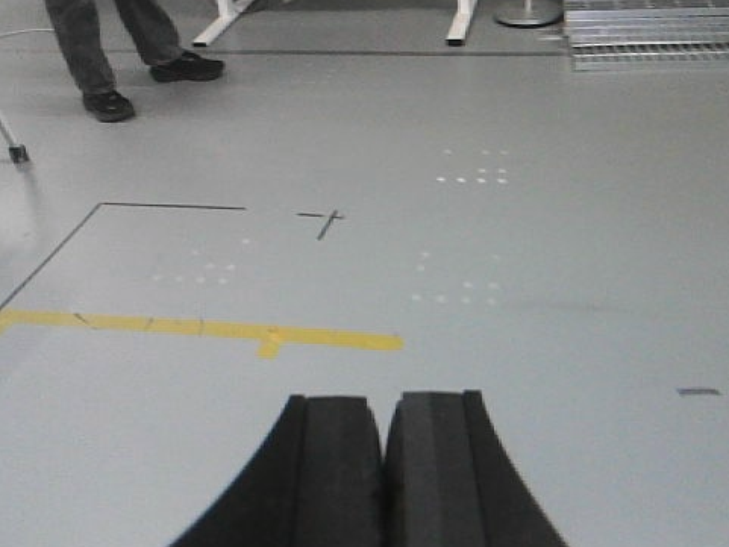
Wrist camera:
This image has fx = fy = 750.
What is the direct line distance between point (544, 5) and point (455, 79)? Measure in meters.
around 0.78 m
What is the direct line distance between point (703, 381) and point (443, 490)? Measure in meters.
around 1.34 m
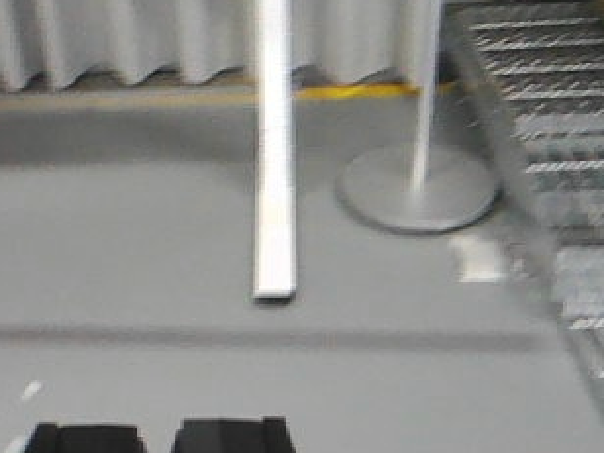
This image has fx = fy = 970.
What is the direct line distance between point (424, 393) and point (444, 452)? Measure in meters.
around 0.11 m
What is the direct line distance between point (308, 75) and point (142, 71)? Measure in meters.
around 0.37 m
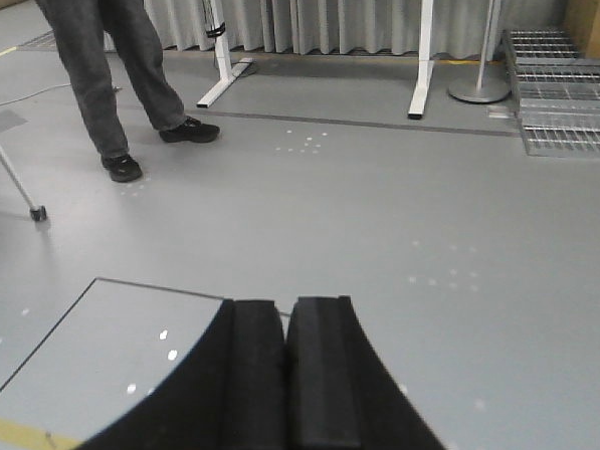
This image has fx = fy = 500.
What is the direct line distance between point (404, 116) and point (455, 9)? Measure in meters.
around 0.79 m
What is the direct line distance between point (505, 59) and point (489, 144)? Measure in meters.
around 0.93 m
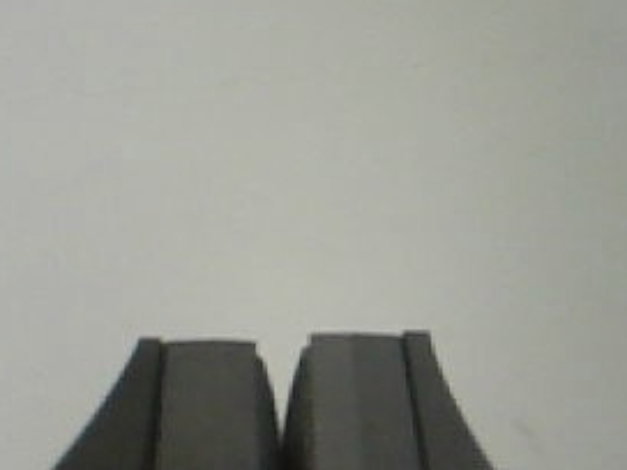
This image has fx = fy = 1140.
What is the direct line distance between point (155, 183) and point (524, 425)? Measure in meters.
around 0.65 m
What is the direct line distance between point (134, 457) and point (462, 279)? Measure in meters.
around 1.34 m
